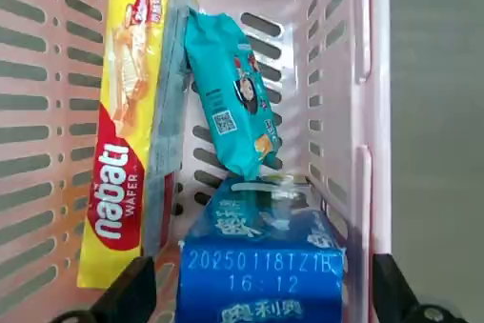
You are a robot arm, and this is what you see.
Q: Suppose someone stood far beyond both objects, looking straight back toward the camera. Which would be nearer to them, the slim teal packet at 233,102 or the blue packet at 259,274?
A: the slim teal packet
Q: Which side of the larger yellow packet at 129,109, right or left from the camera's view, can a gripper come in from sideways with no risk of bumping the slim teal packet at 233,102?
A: left
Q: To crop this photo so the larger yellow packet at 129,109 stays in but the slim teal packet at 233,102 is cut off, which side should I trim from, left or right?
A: right
